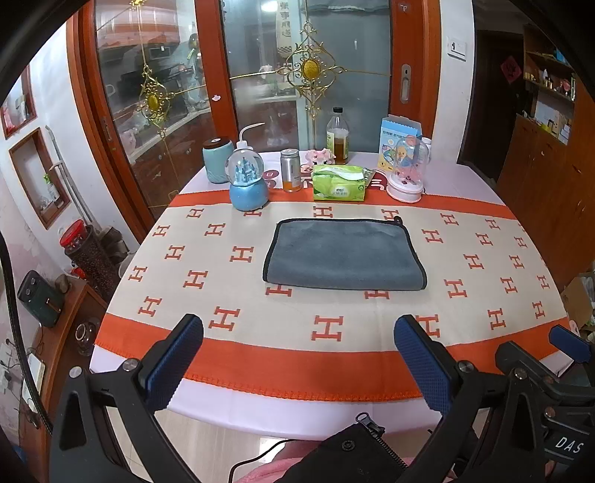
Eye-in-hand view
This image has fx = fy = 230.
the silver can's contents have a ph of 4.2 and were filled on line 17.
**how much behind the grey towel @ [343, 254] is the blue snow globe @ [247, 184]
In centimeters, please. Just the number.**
9.4

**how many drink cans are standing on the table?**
just one

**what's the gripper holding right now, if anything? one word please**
nothing

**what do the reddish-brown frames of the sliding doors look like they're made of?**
wood

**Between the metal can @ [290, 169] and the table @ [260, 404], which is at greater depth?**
metal can

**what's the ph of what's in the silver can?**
the ph of the can's contents is 4.2.

